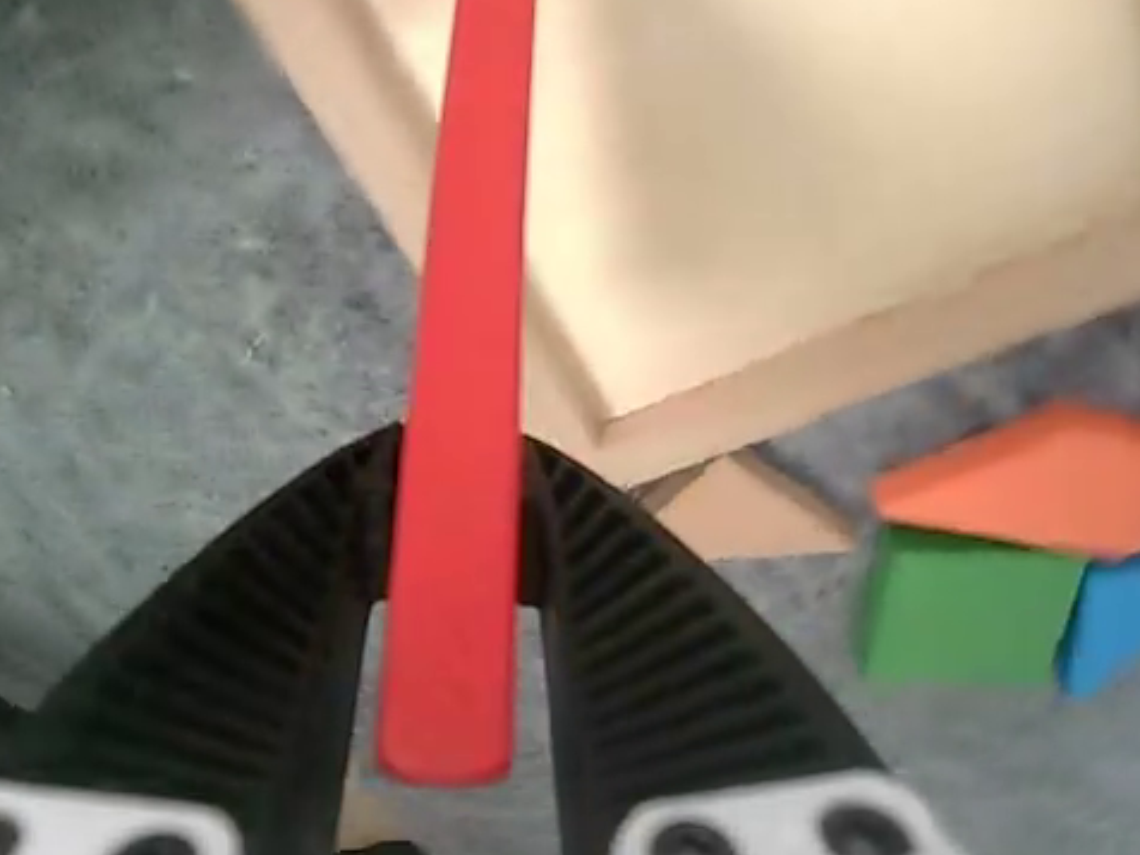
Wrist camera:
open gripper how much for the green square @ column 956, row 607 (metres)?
0.037 m.
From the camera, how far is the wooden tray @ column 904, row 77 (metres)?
0.161 m.
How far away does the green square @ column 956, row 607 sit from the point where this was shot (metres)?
0.204 m.
